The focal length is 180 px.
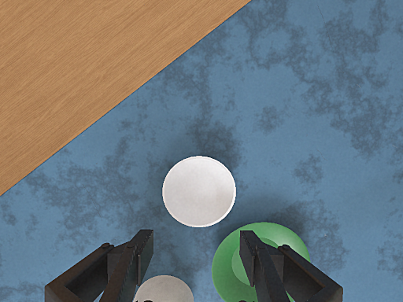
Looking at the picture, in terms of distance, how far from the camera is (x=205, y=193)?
0.26 metres

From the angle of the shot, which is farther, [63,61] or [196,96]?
[63,61]

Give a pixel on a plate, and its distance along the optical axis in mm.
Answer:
[231, 265], 271 mm

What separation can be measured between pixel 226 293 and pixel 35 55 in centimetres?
125.4

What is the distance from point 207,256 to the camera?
273 mm

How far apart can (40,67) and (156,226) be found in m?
1.10

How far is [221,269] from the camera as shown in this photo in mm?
261

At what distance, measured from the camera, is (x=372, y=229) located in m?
0.27

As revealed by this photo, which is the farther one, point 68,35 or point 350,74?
point 68,35

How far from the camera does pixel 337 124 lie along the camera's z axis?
0.838 feet

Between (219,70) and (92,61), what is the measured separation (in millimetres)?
929

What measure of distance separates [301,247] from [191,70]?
0.29 meters

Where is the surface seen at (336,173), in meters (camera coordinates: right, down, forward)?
(0.195, 0.032, 0.263)

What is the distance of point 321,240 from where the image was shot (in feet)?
0.90

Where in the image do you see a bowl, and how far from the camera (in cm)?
(199, 191), 25.7 cm

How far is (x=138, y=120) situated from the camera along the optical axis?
0.25m

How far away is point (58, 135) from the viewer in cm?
93.7

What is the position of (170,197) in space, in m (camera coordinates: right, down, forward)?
(-0.042, 0.062, 0.247)
